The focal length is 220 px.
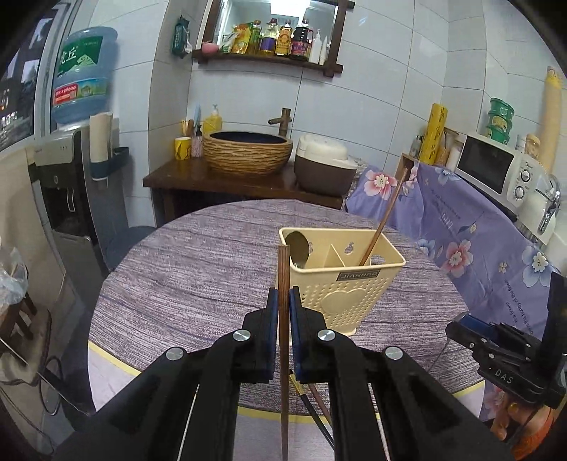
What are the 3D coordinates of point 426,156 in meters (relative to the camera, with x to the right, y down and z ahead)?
(0.768, -0.441, 0.931)

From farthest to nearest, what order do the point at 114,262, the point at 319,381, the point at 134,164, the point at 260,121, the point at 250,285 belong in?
the point at 260,121 → the point at 134,164 → the point at 114,262 → the point at 250,285 → the point at 319,381

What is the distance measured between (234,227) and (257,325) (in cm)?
43.8

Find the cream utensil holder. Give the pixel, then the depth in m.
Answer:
(340, 283), 0.217 m

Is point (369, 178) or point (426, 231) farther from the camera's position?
point (426, 231)

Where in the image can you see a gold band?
[301, 390]

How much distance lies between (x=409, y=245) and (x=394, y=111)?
0.914 m

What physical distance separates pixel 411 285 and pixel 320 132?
954 millimetres

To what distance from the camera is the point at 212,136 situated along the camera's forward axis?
0.863 metres

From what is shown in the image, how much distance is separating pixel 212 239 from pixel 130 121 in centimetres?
68.4

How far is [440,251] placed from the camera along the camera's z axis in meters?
0.749

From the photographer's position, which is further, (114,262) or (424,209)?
(424,209)

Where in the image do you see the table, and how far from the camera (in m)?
[198,269], 0.370 m

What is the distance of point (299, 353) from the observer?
0.072 metres

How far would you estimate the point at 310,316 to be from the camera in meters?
0.093

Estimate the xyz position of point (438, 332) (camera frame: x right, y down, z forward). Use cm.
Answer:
(30.2, 18.4, 31.5)

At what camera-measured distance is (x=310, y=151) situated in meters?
0.690

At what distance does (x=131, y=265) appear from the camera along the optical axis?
34.3cm

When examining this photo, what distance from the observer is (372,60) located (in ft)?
2.689

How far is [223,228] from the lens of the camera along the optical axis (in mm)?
497
